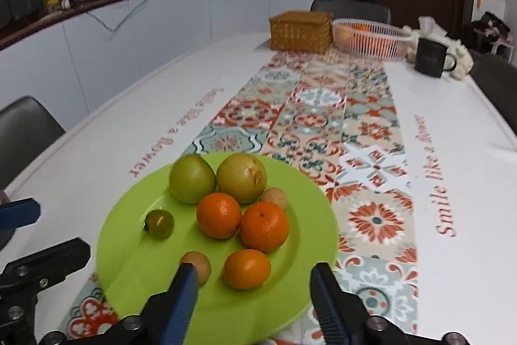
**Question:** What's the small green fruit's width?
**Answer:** Around 2.7cm across.

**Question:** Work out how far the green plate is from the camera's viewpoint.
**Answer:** 17.6cm or so.

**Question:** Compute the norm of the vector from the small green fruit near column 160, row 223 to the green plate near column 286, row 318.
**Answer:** About 13.4cm.

